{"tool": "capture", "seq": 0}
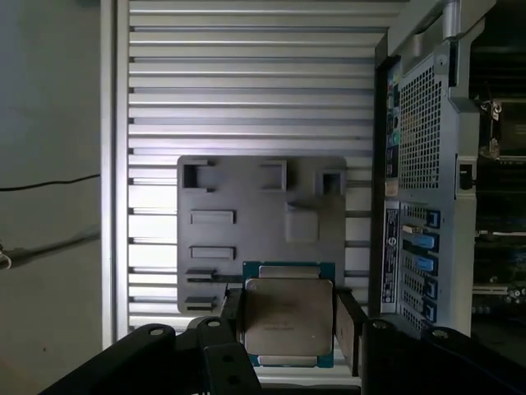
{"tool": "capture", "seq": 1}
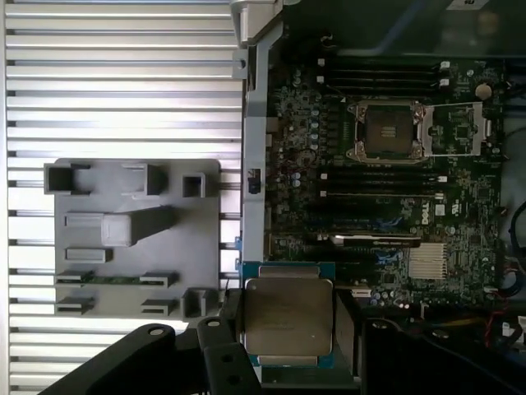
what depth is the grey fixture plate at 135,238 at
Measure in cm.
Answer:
29.6
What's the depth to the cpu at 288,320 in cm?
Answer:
15.8
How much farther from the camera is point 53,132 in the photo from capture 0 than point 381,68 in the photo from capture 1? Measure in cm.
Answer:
89.4
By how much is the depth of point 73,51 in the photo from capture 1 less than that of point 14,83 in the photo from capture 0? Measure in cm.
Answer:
86.2
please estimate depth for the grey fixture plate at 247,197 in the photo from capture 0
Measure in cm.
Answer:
42.0
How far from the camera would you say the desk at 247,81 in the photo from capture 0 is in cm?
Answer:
42.1
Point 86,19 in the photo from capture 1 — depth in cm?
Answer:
42.2
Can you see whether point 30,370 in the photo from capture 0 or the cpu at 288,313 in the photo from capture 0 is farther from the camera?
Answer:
point 30,370 in the photo from capture 0
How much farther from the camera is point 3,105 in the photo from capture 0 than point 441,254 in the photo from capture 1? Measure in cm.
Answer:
89.0
